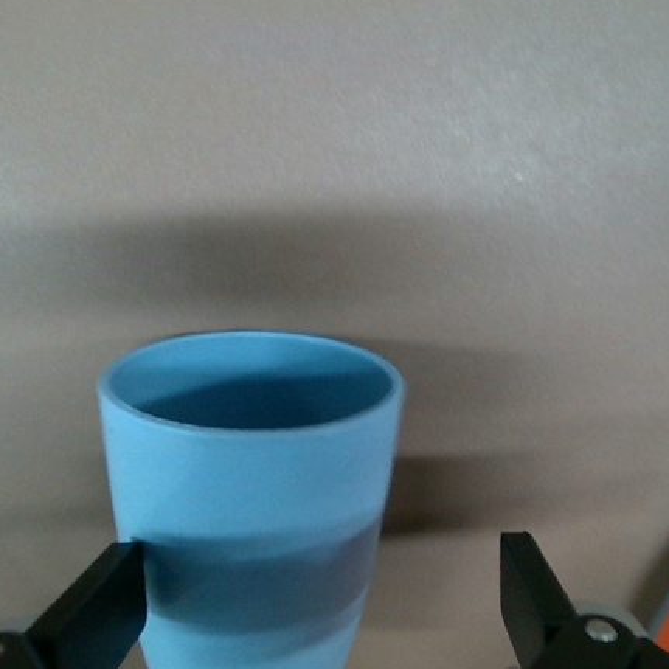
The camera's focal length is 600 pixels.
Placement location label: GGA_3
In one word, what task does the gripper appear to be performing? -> Grasping
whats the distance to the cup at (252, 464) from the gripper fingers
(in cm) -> Around 4.2 cm
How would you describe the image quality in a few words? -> Soft, slightly blurry and grainy
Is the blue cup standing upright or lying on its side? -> The blue cup is standing upright.
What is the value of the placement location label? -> The placement location label is GGA_3.
